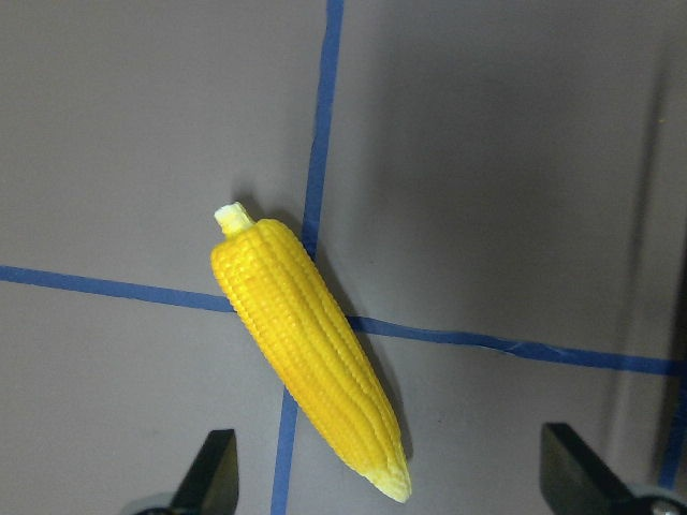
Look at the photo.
(1) the depth at the spot at 118,54?
Solution: About 295 millimetres
(2) The spot at 160,18 — depth?
Solution: About 291 millimetres
(3) Could you work out the distance between the spot at 160,18 and the spot at 118,54?
Solution: About 33 millimetres
